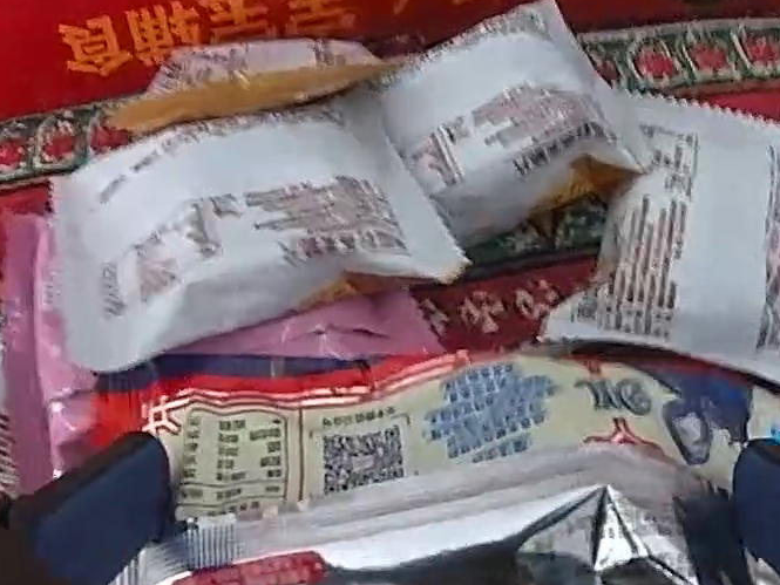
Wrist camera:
A hand reaching in from which edge of the photo is less likely to knock the pink packet at (x=52, y=395), left or right?
Answer: right
If the white packet at (x=215, y=226) were packed so it is in the same image column as the pink packet at (x=52, y=395), would that mean pushing it left?
Answer: yes
If someone viewed this photo upside down, would the pink packet at (x=52, y=395) look lower than the white packet at (x=215, y=226) to them?
Answer: no
